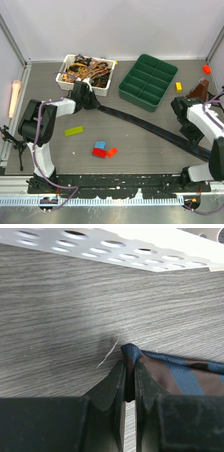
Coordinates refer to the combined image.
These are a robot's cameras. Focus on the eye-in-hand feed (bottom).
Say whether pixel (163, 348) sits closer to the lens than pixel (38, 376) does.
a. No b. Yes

a.

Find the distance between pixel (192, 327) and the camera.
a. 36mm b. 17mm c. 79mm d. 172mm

d.

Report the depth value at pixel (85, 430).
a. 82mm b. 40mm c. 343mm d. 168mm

b.

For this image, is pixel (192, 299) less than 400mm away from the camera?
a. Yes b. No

a.

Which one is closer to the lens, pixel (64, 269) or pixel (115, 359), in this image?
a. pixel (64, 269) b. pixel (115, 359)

a.

